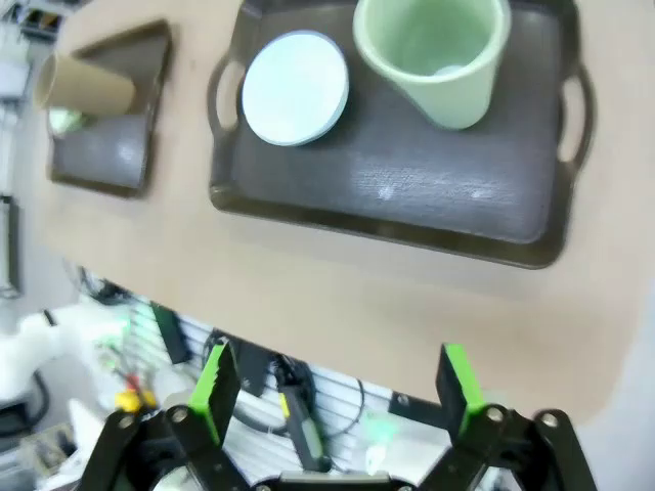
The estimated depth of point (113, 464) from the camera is 76 millimetres.
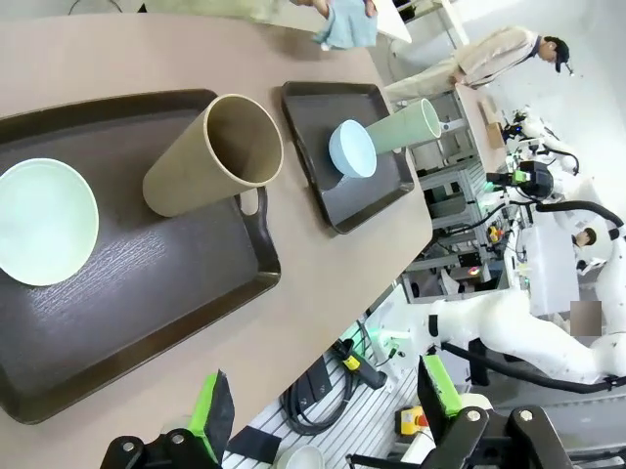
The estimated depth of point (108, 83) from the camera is 365 millimetres.
